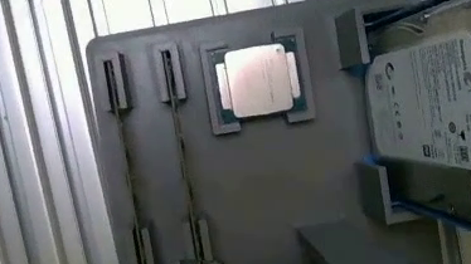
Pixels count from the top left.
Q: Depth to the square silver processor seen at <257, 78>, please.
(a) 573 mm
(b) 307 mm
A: b
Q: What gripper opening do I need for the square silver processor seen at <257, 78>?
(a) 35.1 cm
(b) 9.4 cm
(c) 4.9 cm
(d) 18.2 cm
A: c
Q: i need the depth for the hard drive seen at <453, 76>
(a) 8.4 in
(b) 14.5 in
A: a
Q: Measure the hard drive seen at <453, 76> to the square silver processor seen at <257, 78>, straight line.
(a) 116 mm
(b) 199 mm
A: a
